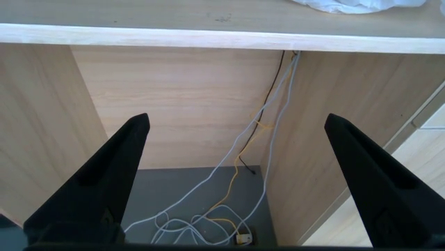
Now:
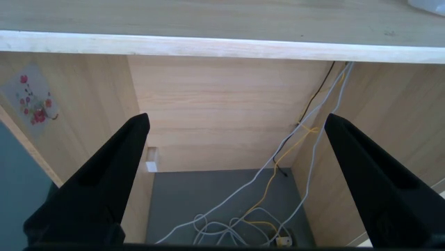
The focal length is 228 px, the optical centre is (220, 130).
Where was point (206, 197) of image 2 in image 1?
[170, 194]
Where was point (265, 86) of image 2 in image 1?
[218, 82]
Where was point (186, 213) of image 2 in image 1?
[149, 209]
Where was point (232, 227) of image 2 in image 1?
[193, 224]
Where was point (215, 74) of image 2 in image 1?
[166, 70]
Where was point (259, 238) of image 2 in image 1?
[219, 235]
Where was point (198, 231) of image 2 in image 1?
[158, 228]
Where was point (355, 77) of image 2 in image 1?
[302, 72]
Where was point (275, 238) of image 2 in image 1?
[235, 235]
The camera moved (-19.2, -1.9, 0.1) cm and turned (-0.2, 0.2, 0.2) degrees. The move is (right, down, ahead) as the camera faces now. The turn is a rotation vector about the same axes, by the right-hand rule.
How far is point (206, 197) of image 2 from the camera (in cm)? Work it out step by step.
Same point in image 1: (170, 194)
Lens distortion: small
Corrected for the turn = (170, 194) rotated by (0.2, -0.2, -0.2) degrees = (169, 193)
Disparity in x = 169 - 206 = -37 px
Pixels from centre = 169 - 220 = -51 px
Depth = (focal length · move right - pixels from centre · move ahead) / disparity = (228 · (-19.2) - (-51) · 0.1) / (-37) = (-4377.6 - (-5.1)) / (-37) = -4372.5 / (-37) = 118.2 cm
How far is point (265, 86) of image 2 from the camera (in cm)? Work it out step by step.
Same point in image 1: (218, 82)
Lens distortion: small
Corrected for the turn = (218, 82) rotated by (0.2, -0.2, -0.2) degrees = (217, 81)
Disparity in x = 217 - 265 = -48 px
Pixels from centre = 217 - 220 = -3 px
Depth = (focal length · move right - pixels from centre · move ahead) / disparity = (228 · (-19.2) - (-3) · 0.1) / (-48) = (-4377.6 - (-0.3)) / (-48) = -4377.3 / (-48) = 91.2 cm
